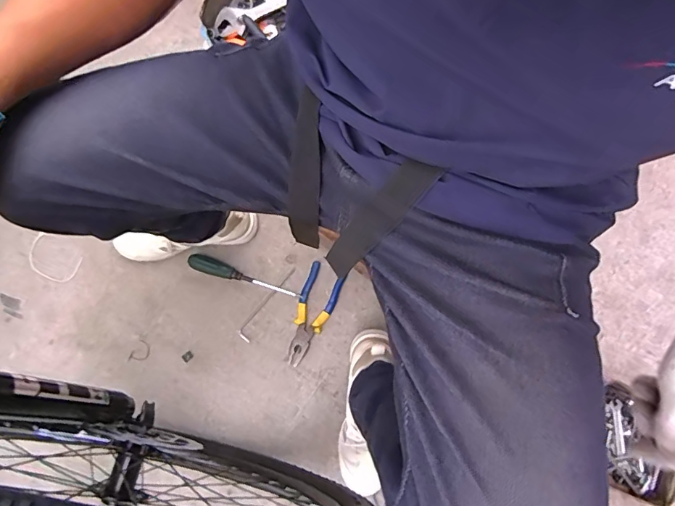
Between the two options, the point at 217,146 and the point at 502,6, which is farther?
the point at 217,146

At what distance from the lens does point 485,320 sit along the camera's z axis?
362mm

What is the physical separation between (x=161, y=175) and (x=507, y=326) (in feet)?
1.085

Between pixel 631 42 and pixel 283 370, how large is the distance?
0.712 m

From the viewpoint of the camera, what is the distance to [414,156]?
36.4 cm

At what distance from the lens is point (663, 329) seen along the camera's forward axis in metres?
0.819

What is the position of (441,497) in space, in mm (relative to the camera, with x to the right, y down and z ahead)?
(71, 168, 310)

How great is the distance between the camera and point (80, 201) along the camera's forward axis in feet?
1.297

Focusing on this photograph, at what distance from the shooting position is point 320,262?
0.846 metres

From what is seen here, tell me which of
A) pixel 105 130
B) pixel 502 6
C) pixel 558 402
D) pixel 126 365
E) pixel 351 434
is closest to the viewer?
pixel 502 6

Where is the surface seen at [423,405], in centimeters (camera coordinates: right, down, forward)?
(6.7, 12.0, 35.4)

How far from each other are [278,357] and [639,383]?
21.50 inches

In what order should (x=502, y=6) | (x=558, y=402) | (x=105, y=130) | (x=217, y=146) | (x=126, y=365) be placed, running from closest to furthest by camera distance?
(x=502, y=6)
(x=558, y=402)
(x=105, y=130)
(x=217, y=146)
(x=126, y=365)

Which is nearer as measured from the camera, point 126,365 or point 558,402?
point 558,402

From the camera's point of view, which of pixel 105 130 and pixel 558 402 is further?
pixel 105 130

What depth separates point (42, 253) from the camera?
859 millimetres

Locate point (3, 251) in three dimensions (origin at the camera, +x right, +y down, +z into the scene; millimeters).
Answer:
(-664, -2, 850)

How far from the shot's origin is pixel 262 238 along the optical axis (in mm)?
865

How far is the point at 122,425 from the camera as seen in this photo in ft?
1.626

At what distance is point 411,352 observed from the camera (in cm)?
38.5

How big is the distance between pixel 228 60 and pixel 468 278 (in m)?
0.309

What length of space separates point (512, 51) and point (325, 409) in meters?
0.680

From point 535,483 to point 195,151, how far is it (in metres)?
0.381
